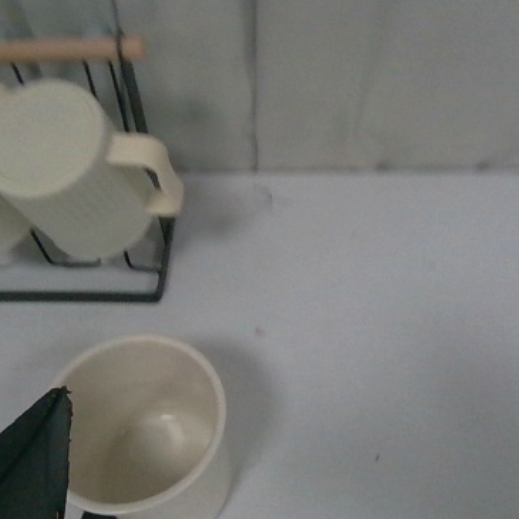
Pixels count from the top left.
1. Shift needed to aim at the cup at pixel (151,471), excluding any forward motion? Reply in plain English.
I'd say 5.8 cm to the left and 21.4 cm down.
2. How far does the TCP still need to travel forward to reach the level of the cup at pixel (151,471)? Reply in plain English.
The cup at pixel (151,471) is 16.0 cm ahead.
